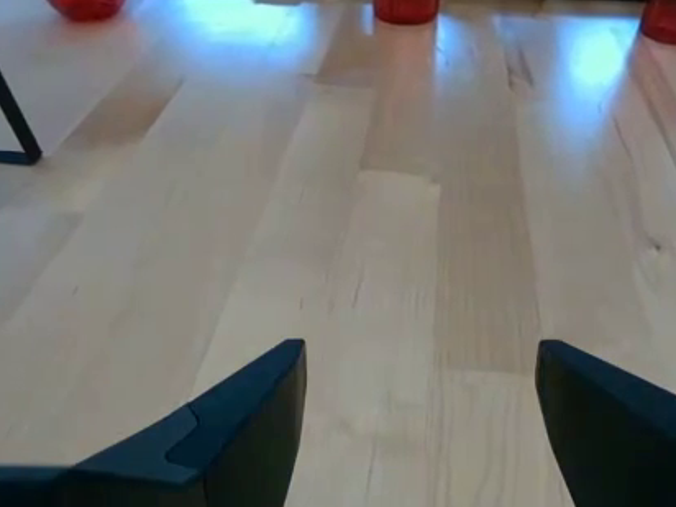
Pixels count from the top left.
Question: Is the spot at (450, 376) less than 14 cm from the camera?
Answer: no

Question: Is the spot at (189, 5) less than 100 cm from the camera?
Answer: yes

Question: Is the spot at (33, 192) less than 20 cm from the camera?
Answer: no

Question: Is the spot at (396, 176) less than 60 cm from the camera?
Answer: yes

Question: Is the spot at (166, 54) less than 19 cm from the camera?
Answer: no

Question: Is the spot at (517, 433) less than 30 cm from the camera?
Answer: yes

